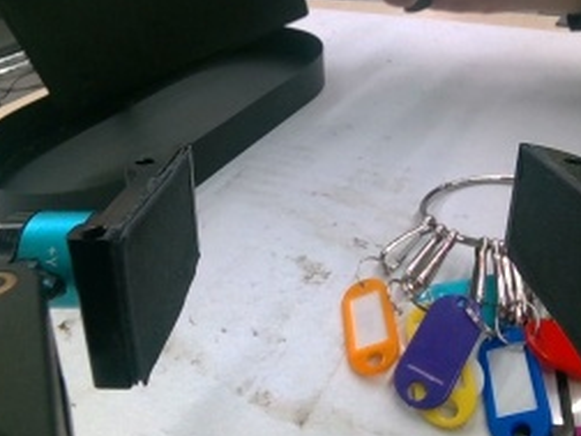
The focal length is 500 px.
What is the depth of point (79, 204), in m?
0.271
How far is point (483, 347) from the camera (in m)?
0.196
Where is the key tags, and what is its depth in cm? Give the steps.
Location: (443, 347)
Endpoints: (410, 405), (465, 298)
Span in pixels = √((465 − 410)² + (405 − 298)²) = 120 px
True span ≈ 4.7 cm
Depth = focal length × true span ÷ span in pixels = 500 × 4.7 ÷ 120 = 19.6 cm
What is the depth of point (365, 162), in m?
0.324
